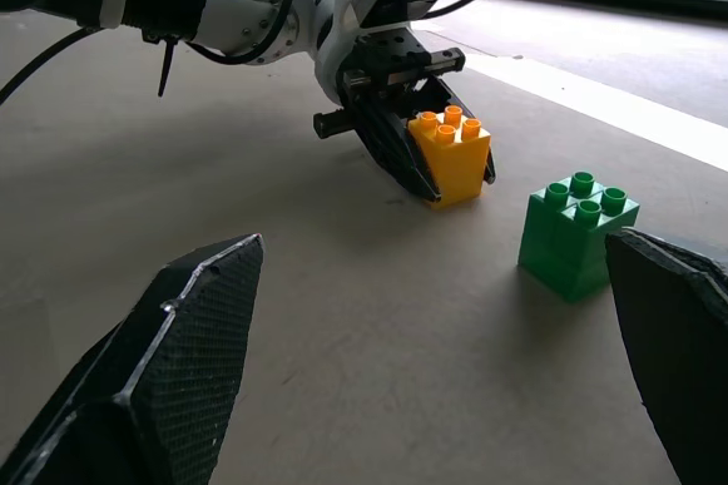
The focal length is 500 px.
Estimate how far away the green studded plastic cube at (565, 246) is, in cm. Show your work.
Physical span ≈ 4.8 cm
Endpoints: (548, 286), (594, 182)
Apparent span = sqrt((594 - 548)^2 + (286 - 182)^2) = 114 px
Depth = focal length * physical span / apparent span = 500 * 4.8 / 114 = 21.1 cm
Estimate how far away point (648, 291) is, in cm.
8.2
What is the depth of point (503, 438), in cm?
15.6
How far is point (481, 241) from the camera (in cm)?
24.0
